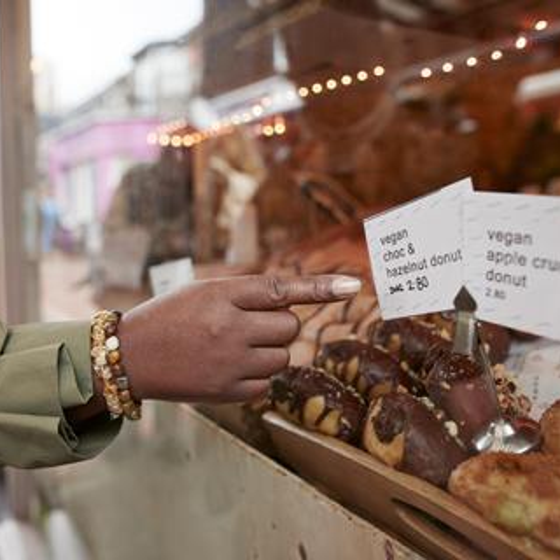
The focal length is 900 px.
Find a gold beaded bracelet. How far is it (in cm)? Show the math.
Position in the image: (112, 366)
Edges: (98, 312), (128, 419)
Span in the image = √((128 - 98)² + (419 - 312)²) = 111 px
Real span ≈ 7.1 cm
Distance = focal length · real span / span in the image = 900 · 7.1 / 111 = 57.6 cm
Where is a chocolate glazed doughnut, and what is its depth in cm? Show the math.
Position in the image: (364, 368)
Edges: (319, 352), (422, 389)
Span in the image = √((422 - 319)² + (389 - 352)²) = 109 px
Real span ≈ 9.0 cm
Distance = focal length · real span / span in the image = 900 · 9.0 / 109 = 74.3 cm
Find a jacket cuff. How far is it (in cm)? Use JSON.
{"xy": [23, 391], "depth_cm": 57.0}
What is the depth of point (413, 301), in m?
0.59
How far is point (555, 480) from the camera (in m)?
0.55
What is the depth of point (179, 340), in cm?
56.6
